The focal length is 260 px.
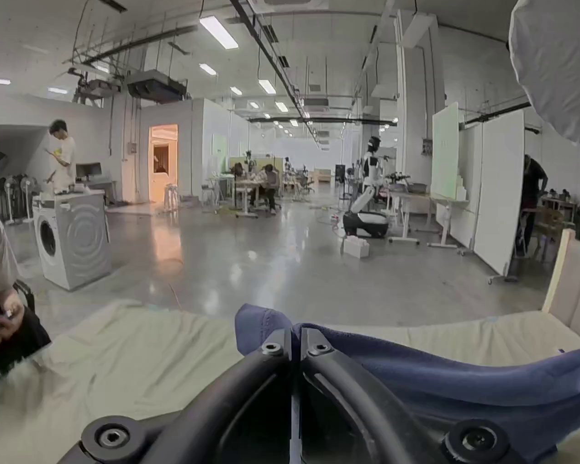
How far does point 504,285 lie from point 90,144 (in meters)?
8.981

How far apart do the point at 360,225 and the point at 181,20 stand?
639.1 cm

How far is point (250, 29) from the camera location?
142.91 inches

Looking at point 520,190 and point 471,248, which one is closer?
point 520,190

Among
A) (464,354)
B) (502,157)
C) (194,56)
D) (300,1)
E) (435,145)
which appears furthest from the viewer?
(194,56)

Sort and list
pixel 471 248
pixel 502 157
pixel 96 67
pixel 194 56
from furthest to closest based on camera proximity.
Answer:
pixel 194 56
pixel 96 67
pixel 471 248
pixel 502 157

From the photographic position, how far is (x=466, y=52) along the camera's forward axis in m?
4.688

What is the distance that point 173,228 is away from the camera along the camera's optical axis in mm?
4254

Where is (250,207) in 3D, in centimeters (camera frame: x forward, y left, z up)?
(586.5, 90.2, 56.4)

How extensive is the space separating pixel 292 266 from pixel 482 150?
2.835m

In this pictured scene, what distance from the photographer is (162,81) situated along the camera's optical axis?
17.625 ft

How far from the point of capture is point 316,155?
281.64 inches

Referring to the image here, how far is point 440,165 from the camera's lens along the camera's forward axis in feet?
12.009

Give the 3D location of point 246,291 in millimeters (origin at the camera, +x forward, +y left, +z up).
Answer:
(2202, 378, -514)

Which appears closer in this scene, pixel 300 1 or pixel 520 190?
pixel 520 190

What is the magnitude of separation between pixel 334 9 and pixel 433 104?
333.2 centimetres

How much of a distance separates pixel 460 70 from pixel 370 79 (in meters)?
2.634

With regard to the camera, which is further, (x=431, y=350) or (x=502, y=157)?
(x=502, y=157)

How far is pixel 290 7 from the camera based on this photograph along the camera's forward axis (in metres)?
2.544

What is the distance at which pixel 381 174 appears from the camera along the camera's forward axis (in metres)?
3.715

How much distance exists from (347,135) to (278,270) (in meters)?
5.641

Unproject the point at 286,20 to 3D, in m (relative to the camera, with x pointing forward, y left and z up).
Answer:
(5.270, 0.130, 5.463)

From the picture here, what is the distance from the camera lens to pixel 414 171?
515.5 cm
